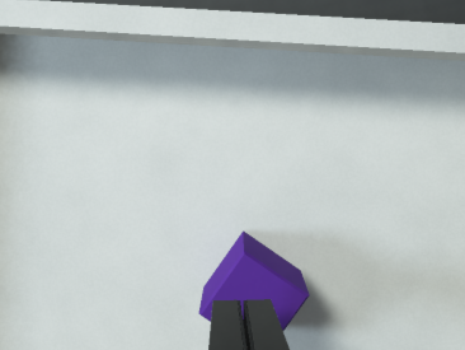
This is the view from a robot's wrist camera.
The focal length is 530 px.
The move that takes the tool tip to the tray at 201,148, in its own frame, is 0.4 inches to the left, 1.5 inches up and 1.7 inches forward.
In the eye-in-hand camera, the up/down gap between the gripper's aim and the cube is 0.2 inches up.
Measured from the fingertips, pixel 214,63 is 3.2 inches away.
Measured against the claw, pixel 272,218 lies right.
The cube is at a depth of 6.1 inches.
